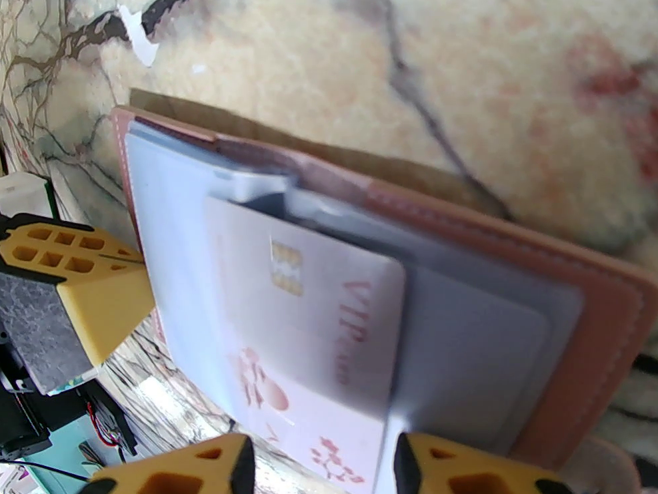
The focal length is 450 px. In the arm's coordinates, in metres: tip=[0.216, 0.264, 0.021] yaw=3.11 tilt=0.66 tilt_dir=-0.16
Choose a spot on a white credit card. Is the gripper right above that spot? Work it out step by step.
White credit card: pixel (318, 318)
Spot straight below the gripper: (362, 395)
Error right in the image ≈ -0.013 m
Error up in the image ≈ 0.018 m
Image right, in the arm's axes = (cos(yaw), sin(yaw)) = (cos(3.11), sin(3.11)) = (-1.000, 0.032)
Image up, in the arm's axes = (-sin(yaw), cos(yaw)) = (-0.032, -1.000)
Move = error right × image right + error up × image up = -0.013 × (-1.000, 0.032) + 0.018 × (-0.032, -1.000) = (0.012, -0.018) m
Target = tip + move = (0.216, 0.264) + (0.012, -0.018) = (0.228, 0.246) m
Distance to move = √(0.012² + (-0.018)²) = 0.022 m
Lined up (within 0.02 m)? 0.022 ≥ 0.02, so no
